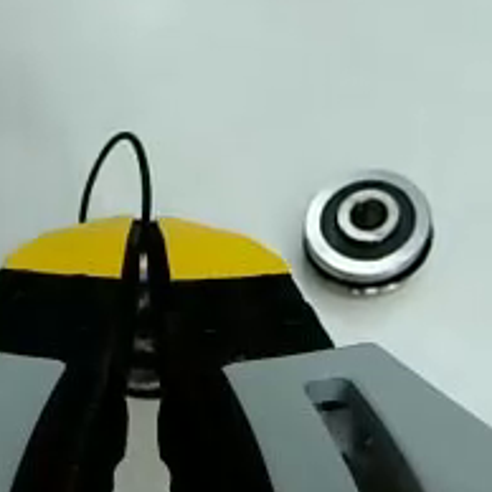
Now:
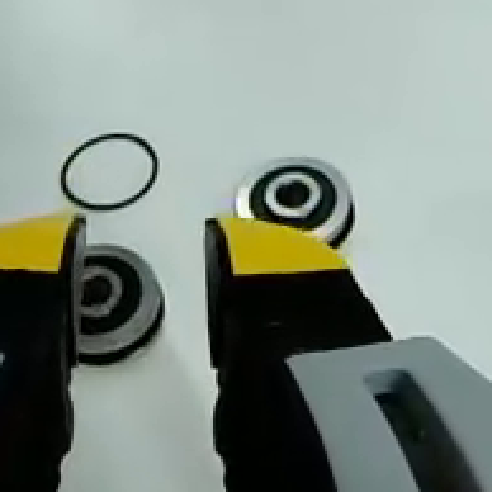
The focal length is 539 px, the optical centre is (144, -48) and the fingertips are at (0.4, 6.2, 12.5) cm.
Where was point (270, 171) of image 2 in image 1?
[344, 186]
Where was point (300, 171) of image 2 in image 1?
[377, 187]
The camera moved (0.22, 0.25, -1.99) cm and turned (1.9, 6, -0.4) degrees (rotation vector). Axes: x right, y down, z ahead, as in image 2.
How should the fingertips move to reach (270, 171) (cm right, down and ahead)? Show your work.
Same point in image 1: (344, 186)
Lens distortion: too large to triangulate
Estimated depth ≈ 18.4 cm
Right of the camera ≈ 4.6 cm
Down from the camera ≈ 8.1 cm
Offset = (right, down, depth) - fingertips = (4.6, 8.1, 18.4) - (0.4, 6.2, 12.5) = (4.2, 1.9, 5.9) cm
Is that point where the fingertips would close? no
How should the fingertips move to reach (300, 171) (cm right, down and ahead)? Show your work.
Same point in image 1: (377, 187)
Lens distortion: too large to triangulate
Estimated depth ≈ 17.9 cm
Right of the camera ≈ 5.7 cm
Down from the camera ≈ 7.9 cm
Offset = (right, down, depth) - fingertips = (5.7, 7.9, 17.9) - (0.4, 6.2, 12.5) = (5.3, 1.7, 5.4) cm
Is that point where the fingertips would close? no
